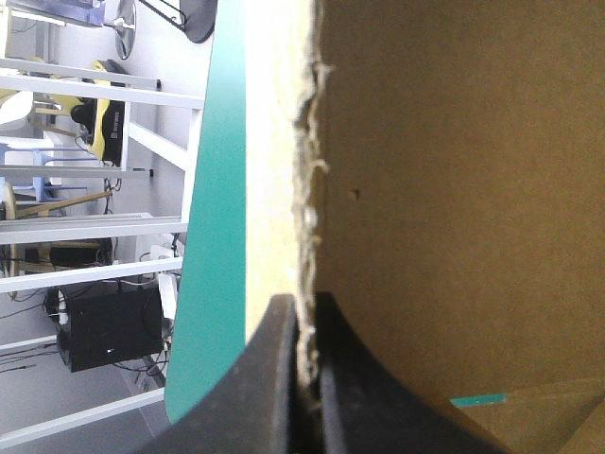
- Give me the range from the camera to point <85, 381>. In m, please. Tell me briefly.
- Point <85, 381> appears at a camera distance of 2.93 metres.
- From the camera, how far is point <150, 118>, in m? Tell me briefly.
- From the lens, point <150, 118> is about 3.19 metres away.
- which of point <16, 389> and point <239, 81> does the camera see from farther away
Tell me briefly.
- Between point <16, 389> and point <239, 81>, the one lying at greater depth is point <16, 389>.
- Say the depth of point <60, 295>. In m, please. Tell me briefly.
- The range from the camera to point <60, 295> is 2.42 metres.
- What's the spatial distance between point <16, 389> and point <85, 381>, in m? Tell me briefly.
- The straight-line distance between point <16, 389> and point <85, 381> is 0.37 metres.
